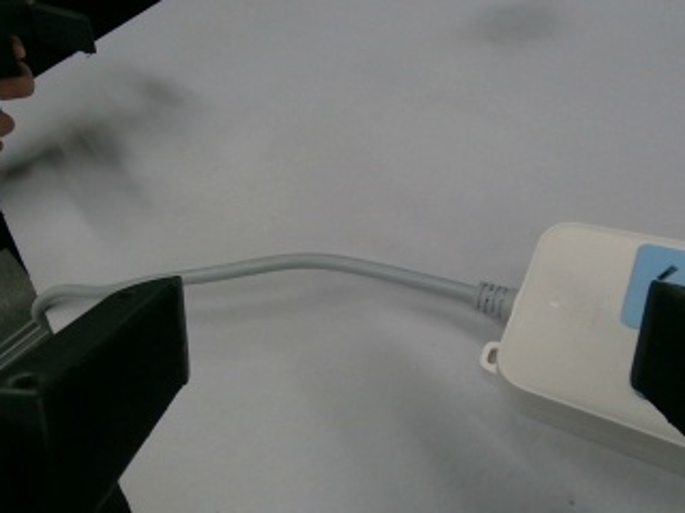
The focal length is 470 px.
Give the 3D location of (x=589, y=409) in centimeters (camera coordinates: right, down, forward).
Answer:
(7.4, 4.6, 13.6)

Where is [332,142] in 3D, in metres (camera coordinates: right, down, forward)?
(-0.006, -0.072, 0.294)

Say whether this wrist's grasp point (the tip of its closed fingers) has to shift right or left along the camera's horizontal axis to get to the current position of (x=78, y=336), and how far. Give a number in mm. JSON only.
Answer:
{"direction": "left", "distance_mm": 53}

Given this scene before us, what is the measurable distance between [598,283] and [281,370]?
0.443ft

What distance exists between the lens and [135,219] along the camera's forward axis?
0.314 m

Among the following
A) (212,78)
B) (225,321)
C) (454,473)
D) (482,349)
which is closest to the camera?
(454,473)

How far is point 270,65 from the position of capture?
14.81 inches

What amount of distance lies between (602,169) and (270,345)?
178 mm

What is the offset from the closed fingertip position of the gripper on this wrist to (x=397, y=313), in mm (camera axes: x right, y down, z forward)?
(11, 19, 97)

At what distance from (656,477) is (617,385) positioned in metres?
0.037

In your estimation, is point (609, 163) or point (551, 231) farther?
point (609, 163)

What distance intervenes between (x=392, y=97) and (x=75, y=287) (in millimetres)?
230

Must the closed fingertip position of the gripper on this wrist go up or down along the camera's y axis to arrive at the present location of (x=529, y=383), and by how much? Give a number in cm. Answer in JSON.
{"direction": "down", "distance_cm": 3.4}

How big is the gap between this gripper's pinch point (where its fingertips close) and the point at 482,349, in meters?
0.092

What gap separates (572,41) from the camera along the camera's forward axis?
27.4 cm

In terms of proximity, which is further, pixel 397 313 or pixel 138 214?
pixel 138 214

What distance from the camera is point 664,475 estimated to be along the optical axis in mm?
143

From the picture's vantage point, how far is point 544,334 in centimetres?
15.3

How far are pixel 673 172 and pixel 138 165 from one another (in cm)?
33.8

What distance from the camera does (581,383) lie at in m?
0.140

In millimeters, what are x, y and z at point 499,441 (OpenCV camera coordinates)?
(57, 67, 165)

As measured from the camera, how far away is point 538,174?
227 millimetres

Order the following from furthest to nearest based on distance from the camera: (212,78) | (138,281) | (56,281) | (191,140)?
(212,78), (191,140), (56,281), (138,281)

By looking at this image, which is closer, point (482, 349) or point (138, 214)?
point (482, 349)

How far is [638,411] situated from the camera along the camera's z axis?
131mm

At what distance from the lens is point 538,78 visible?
0.267 m

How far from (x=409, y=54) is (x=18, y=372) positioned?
316 mm
